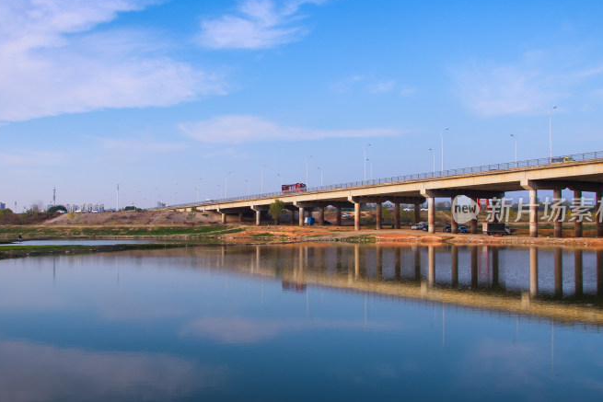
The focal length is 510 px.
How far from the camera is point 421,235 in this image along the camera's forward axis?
77.4 m

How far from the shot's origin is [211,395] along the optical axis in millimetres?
11959

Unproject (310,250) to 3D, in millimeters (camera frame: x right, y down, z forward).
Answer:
(1057, 5839, 59772)

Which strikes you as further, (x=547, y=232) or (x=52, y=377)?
(x=547, y=232)

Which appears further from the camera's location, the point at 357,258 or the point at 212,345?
the point at 357,258

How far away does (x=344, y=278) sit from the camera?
33162 millimetres

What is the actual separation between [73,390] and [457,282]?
23810mm

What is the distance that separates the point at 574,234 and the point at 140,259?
203 ft

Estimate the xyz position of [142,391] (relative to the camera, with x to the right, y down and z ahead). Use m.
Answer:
(-3.84, 4.60, 12.17)

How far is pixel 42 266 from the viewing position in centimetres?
4211

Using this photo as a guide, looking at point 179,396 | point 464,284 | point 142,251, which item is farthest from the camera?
point 142,251

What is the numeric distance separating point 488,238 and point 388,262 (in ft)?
105

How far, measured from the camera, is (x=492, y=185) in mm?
79096

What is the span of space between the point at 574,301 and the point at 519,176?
163 feet

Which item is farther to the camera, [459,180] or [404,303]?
[459,180]

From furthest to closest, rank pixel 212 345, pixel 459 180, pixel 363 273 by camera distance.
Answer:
1. pixel 459 180
2. pixel 363 273
3. pixel 212 345

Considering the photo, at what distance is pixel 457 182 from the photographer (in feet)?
263

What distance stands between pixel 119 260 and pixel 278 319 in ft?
101

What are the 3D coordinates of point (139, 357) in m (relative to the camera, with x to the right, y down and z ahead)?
(-4.82, 4.66, 15.02)

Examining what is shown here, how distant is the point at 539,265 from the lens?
40553mm

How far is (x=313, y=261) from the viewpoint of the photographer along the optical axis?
148ft

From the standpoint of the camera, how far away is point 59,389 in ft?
40.3

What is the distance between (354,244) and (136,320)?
5538 centimetres
